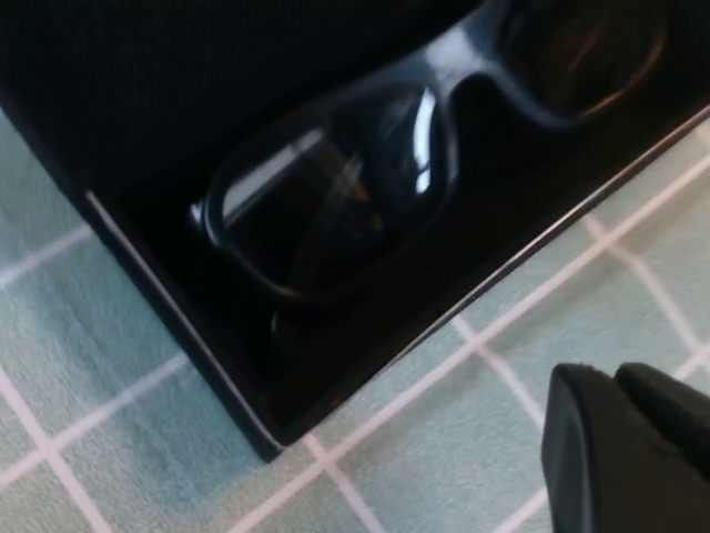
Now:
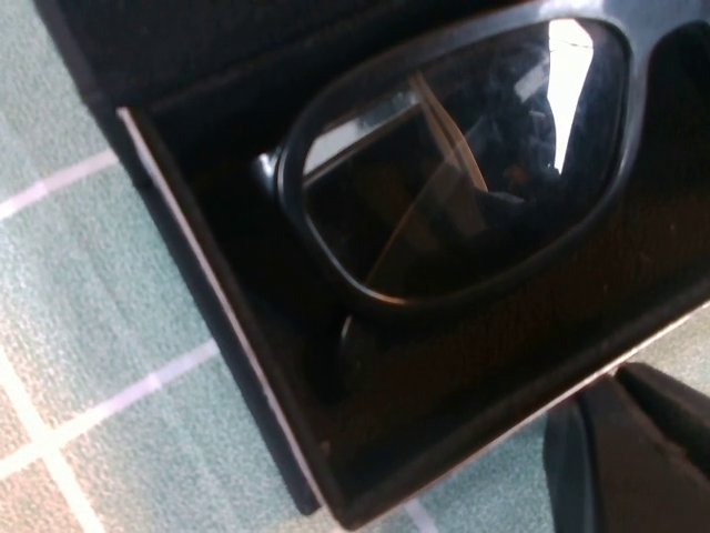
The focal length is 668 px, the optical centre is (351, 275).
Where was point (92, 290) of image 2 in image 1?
[75, 332]
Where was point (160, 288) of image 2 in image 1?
[127, 326]
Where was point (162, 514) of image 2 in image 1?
[141, 494]
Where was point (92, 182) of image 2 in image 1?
[71, 252]
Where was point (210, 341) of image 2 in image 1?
[168, 361]
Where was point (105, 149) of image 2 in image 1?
[80, 225]
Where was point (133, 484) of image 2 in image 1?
[117, 474]
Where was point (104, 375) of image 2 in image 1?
[89, 394]
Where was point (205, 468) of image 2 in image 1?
[172, 457]
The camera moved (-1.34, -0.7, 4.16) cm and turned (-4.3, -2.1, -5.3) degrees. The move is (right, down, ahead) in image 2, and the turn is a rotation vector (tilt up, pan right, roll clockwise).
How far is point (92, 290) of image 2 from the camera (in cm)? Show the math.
In image 1: (75, 332)
Lens distortion: small
With the camera's turn undone = (75, 332) rotated by (4.3, 2.1, 5.3) degrees = (102, 257)
Shift in y = 257 - 290 = -33 px
Pixels from centre = 257 - 275 = -18 px
Depth = (focal length × move down - pixels from centre × move ahead) / shift = (668 × (-0.7) - (-18) × 4.16) / (-33) = (-467.6 - (-74.88)) / (-33) = -392.72 / (-33) = 11.9 cm
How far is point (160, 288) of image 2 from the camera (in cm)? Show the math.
In image 1: (127, 326)
Lens distortion: small
With the camera's turn undone = (127, 326) rotated by (4.3, 2.1, 5.3) degrees = (153, 256)
Shift in y = 256 - 288 = -32 px
Pixels from centre = 256 - 275 = -19 px
Depth = (focal length × move down - pixels from centre × move ahead) / shift = (668 × (-0.7) - (-19) × 4.16) / (-32) = (-467.6 - (-79.04)) / (-32) = -388.56 / (-32) = 12.1 cm
